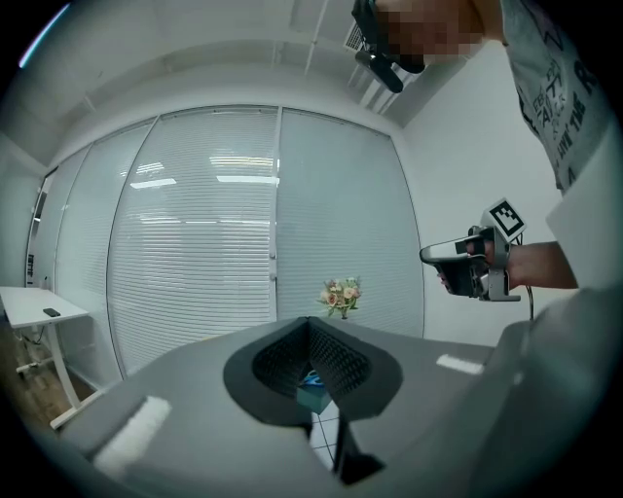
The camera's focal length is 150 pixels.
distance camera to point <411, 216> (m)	1.037
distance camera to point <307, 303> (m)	0.737
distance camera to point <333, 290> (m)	0.551
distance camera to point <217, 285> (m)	0.640
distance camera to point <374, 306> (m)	0.823
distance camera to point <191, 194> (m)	0.668
